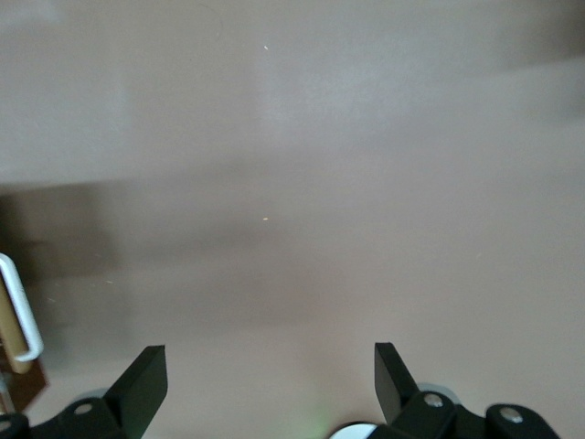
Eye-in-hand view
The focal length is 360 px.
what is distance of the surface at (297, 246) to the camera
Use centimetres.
63.4 centimetres

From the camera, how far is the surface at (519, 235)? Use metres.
0.626 metres

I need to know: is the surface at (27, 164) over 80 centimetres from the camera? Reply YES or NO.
NO

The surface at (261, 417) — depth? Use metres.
0.737 metres

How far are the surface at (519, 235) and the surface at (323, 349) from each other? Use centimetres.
41.8 centimetres

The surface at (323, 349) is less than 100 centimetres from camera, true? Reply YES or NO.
YES

